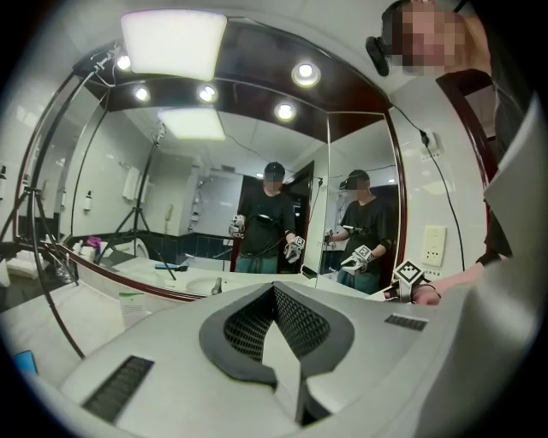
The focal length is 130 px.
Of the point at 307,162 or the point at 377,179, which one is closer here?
the point at 377,179

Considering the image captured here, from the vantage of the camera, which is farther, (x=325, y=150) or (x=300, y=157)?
(x=300, y=157)

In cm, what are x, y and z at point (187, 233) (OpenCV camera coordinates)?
(-141.3, 27.6, 194.9)

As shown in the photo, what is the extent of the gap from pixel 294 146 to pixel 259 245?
1144 millimetres

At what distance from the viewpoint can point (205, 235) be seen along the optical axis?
2.351m

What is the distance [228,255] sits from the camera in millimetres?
2500

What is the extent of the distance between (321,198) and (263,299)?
109.2 centimetres

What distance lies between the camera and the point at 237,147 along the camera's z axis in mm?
1531

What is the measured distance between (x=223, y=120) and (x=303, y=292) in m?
1.474

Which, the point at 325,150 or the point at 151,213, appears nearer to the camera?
the point at 325,150

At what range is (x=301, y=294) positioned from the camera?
0.283 feet

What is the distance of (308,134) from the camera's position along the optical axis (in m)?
0.876

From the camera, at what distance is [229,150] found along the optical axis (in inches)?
62.91

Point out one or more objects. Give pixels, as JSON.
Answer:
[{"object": "mirror", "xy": [198, 223]}]

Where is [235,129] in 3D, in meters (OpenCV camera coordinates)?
(-0.370, -0.921, 1.187)

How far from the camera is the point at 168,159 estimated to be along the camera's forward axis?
5.050ft

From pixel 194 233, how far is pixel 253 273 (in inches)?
69.22

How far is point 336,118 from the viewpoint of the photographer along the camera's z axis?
2.150 ft
